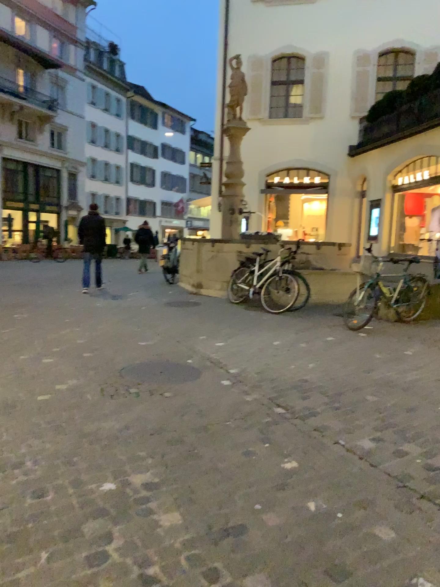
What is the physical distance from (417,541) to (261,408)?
1.65 metres

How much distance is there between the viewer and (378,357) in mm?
4980

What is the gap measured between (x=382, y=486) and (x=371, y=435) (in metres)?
0.66

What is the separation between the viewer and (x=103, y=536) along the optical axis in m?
2.03

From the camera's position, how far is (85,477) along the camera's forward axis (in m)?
2.50

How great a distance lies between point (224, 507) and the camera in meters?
2.29

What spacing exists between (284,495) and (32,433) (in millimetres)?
1591

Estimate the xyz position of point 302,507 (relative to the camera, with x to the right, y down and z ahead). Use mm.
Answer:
(401, 1055, 2330)

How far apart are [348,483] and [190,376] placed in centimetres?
206

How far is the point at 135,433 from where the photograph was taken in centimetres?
307

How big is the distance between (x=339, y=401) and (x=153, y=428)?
1.53 meters

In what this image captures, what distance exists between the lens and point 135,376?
14.1ft

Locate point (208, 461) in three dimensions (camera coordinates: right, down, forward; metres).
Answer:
(-0.06, 0.99, 2.76)

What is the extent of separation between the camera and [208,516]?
2207 millimetres

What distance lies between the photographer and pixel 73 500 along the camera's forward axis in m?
2.29

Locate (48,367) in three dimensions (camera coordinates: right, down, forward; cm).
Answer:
(-155, 72, 438)

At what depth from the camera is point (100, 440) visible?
2.94 m
